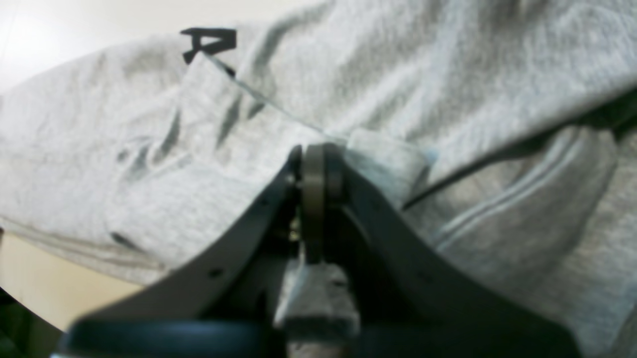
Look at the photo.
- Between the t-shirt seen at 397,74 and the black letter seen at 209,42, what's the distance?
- 0.115 meters
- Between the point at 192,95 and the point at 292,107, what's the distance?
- 0.057 meters
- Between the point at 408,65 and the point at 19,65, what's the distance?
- 0.337 meters
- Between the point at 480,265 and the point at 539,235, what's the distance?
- 0.027 meters
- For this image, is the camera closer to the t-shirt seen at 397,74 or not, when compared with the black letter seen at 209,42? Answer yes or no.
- Yes
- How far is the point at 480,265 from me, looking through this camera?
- 0.101 meters
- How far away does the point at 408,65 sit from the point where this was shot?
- 0.127 meters
